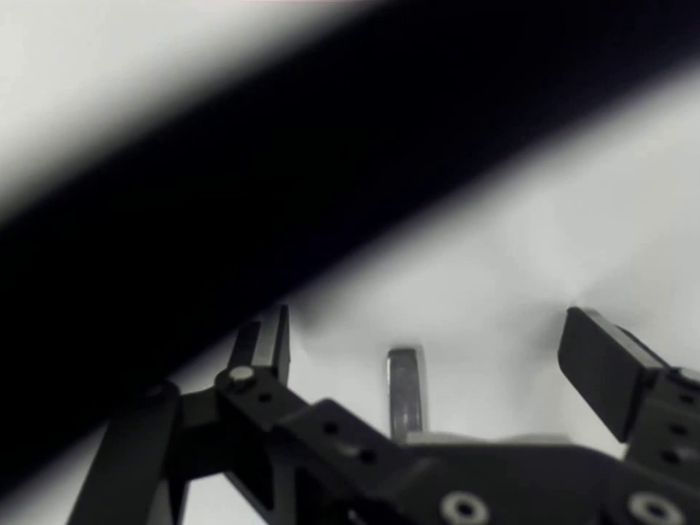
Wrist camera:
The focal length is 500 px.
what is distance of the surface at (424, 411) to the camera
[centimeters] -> 16.8 cm from the camera.
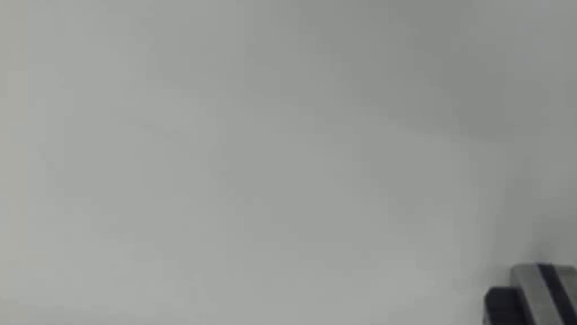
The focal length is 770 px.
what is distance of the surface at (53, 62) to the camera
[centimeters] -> 16.7 cm from the camera.
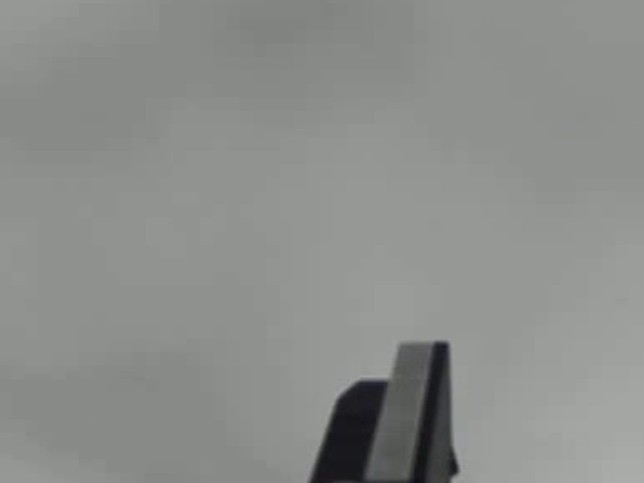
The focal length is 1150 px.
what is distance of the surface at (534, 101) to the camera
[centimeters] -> 18.7 cm from the camera.
